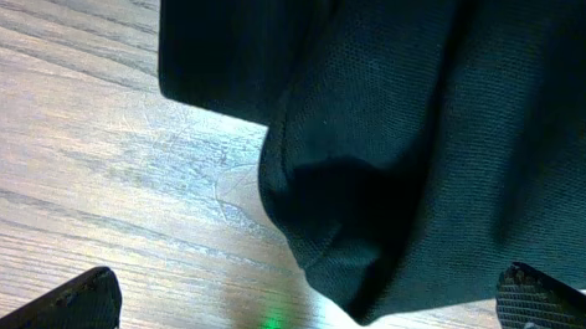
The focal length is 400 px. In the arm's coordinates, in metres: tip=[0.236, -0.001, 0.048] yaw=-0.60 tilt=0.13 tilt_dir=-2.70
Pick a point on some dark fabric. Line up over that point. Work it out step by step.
Dark fabric: pixel (483, 144)
Where the gripper would land: (315, 169)
Offset right in the picture: about 0.052 m
Offset up in the picture: about 0.013 m
Picture right, in the arm's axes = (cos(yaw), sin(yaw)) = (cos(-0.60), sin(-0.60)) = (0.825, -0.565)
Picture up, in the arm's axes = (-sin(yaw), cos(yaw)) = (0.565, 0.825)
Move = offset right * picture right + offset up * picture up = 0.052 * (0.825, -0.565) + 0.013 * (0.565, 0.825) = (0.050, -0.019) m
Goal = tip + move = (0.236, -0.001) + (0.050, -0.019) = (0.286, -0.020) m
Distance to move = sqrt(0.050^2 + (-0.019)^2) = 0.053 m
Lined up to begin with (within 0.02 m)? 0.053 >= 0.02, so no
